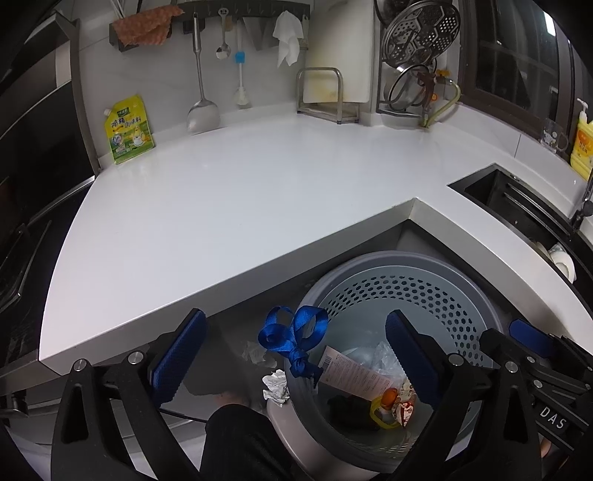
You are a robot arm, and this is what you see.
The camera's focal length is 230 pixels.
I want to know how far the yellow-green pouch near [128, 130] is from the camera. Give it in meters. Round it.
0.43 meters
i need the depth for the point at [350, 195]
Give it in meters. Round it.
0.26 meters
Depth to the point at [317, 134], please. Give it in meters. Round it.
0.47 meters
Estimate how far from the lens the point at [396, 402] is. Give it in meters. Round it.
0.30 meters
